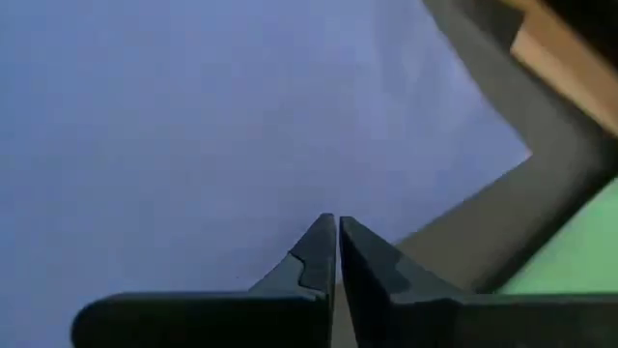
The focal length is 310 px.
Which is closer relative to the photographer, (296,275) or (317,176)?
(296,275)

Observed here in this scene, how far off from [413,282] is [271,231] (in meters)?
0.06

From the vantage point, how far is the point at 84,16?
109 mm

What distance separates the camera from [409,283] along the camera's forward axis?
0.06 meters

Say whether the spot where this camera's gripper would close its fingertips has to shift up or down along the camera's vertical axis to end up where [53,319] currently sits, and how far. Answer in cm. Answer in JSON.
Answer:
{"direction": "down", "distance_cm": 3.4}

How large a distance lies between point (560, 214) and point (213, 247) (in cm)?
12.1

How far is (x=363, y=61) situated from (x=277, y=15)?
0.03 meters

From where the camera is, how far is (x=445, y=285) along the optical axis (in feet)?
0.20

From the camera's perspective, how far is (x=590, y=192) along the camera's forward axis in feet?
0.35

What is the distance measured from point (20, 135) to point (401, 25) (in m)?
0.14

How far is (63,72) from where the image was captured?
0.11 meters

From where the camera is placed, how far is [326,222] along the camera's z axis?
0.317 ft

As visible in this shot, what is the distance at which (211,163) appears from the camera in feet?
0.36

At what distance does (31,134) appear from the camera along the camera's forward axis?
11.1cm

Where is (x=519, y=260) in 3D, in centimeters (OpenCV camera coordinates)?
(7.3, 3.0, 10.8)

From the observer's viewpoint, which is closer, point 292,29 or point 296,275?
point 296,275

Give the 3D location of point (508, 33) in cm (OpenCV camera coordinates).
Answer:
(6.8, -4.8, 10.6)

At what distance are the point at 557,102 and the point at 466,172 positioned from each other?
3.9 cm

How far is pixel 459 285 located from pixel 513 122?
2.33 inches

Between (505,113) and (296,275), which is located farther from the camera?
(505,113)

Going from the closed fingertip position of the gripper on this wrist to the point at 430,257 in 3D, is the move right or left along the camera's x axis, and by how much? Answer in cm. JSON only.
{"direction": "right", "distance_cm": 3.1}

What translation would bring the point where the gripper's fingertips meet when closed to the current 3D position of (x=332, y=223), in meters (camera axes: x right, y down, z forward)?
(-0.003, -0.003, -0.012)

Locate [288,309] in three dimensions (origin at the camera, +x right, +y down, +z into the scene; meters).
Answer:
(-0.002, 0.015, 0.034)

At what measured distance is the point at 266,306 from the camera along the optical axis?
0.03 metres

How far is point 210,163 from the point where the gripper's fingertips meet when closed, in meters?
0.05
